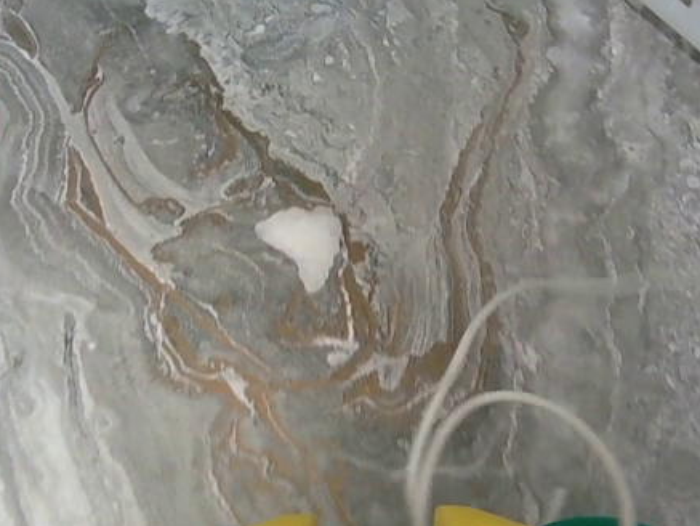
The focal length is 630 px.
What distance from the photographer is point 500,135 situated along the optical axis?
0.163 metres

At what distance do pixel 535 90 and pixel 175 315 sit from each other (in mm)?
111

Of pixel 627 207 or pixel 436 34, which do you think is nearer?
pixel 627 207

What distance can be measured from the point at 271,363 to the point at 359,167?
0.054 m

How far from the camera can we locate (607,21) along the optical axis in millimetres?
183

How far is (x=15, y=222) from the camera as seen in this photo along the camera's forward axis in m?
0.144

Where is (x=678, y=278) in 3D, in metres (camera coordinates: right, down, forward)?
(0.080, 0.004, 0.149)

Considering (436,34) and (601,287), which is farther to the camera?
(436,34)

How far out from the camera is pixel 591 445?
13.0 centimetres

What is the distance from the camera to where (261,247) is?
0.145 meters

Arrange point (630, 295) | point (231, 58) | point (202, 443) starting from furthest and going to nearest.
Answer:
point (231, 58), point (630, 295), point (202, 443)

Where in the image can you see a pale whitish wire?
(418, 480)

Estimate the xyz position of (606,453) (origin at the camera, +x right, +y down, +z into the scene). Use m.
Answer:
(0.055, 0.041, 0.129)

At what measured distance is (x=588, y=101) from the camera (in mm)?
170

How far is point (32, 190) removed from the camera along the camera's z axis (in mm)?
148

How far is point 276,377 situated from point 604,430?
0.236 ft

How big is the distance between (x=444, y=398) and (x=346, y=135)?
70 mm

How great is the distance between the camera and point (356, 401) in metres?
0.131
